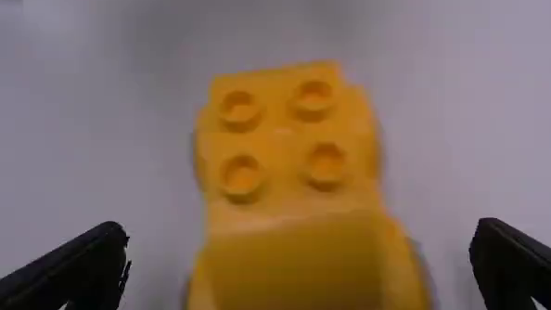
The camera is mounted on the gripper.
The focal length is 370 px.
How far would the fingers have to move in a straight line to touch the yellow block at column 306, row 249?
1.1cm.
